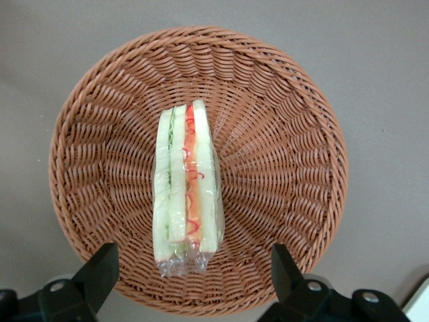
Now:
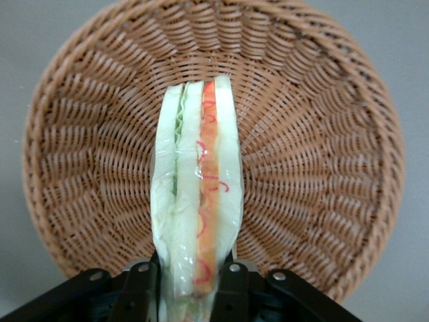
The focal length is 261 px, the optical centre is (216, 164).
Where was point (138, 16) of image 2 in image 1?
[133, 57]
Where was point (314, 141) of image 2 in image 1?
[280, 141]
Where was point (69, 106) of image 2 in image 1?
[83, 128]
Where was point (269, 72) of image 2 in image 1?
[239, 89]
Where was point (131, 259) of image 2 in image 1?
[139, 251]
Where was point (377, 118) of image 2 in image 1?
[321, 120]
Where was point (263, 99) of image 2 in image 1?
[236, 111]
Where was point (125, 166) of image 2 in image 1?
[130, 173]
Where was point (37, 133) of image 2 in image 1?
[60, 152]
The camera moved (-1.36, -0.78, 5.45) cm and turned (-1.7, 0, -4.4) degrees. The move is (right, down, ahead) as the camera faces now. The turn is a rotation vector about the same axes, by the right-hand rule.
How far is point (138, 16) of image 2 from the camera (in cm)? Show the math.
In image 1: (133, 57)
Lens distortion: small
With the camera's turn undone = (133, 57) rotated by (1.7, 0, 4.4) degrees = (141, 42)
Disparity in y = 42 − 16 = 26 px
Pixels from centre = 42 − 164 = -122 px
Depth = (focal length × move down − pixels from centre × move ahead) / disparity = (261 × (-0.78) − (-122) × 5.45) / 26 = (-203.58 − (-664.9)) / 26 = 461.32 / 26 = 17.7 cm
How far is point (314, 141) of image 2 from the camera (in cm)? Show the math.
In image 1: (280, 141)
Lens distortion: small
With the camera's turn undone = (280, 141) rotated by (1.7, 0, 4.4) degrees = (282, 138)
Disparity in x = 282 − 314 = -32 px
Pixels from centre = 282 − 216 = 66 px
Depth = (focal length × move right − pixels from centre × move ahead) / disparity = (261 × (-1.36) − 66 × 5.45) / (-32) = (-354.96 − 359.7) / (-32) = -714.66 / (-32) = 22.3 cm
